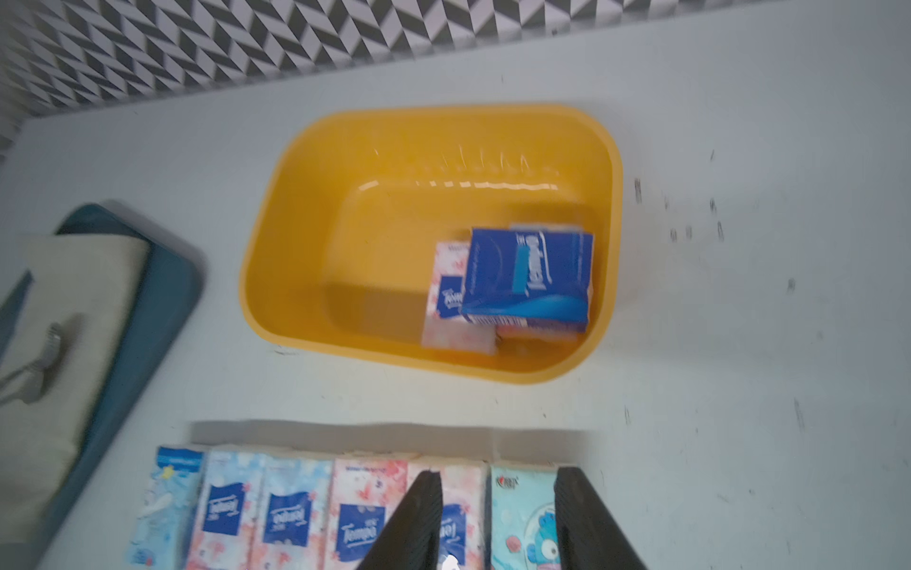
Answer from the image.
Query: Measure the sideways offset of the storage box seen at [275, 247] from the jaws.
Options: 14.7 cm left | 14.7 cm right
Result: 14.7 cm left
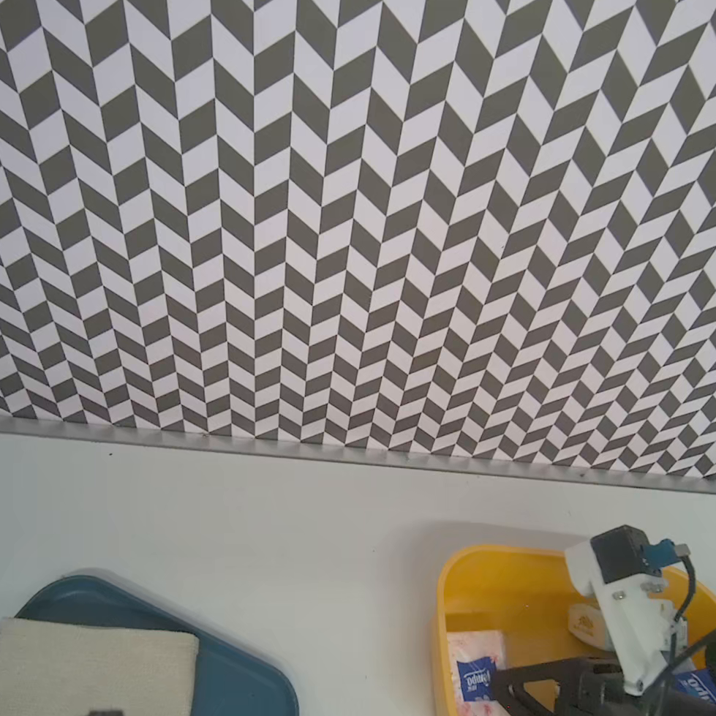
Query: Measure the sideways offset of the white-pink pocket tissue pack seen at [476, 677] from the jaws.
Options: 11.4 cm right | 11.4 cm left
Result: 11.4 cm right
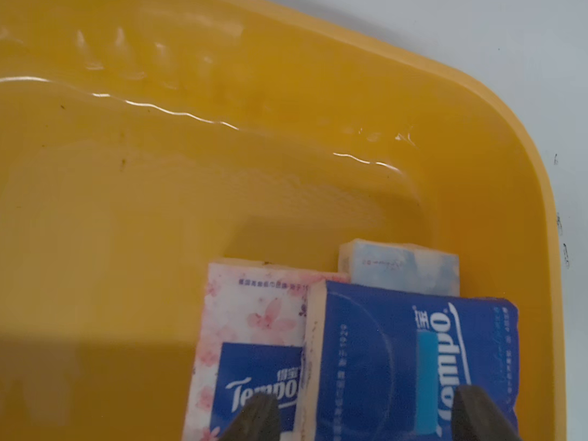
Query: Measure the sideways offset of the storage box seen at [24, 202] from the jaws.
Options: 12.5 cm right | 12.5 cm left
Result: 12.5 cm left
